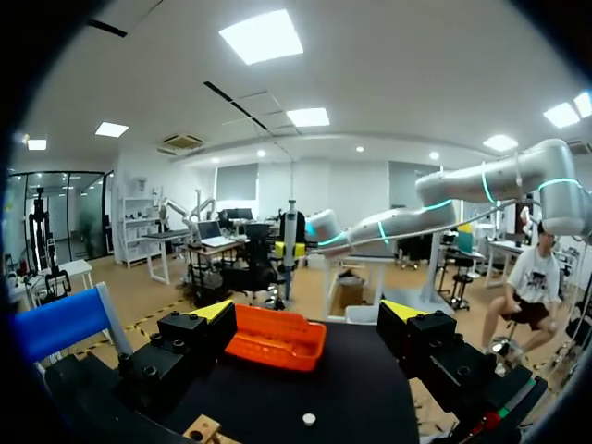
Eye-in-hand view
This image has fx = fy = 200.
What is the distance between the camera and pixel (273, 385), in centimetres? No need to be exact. ~34 centimetres
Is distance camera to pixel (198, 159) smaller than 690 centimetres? yep
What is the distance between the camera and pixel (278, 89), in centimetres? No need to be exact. ~194 centimetres
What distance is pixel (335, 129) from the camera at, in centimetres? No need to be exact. ~325 centimetres
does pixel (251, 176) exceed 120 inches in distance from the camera yep
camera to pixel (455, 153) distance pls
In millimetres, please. ~3105 millimetres
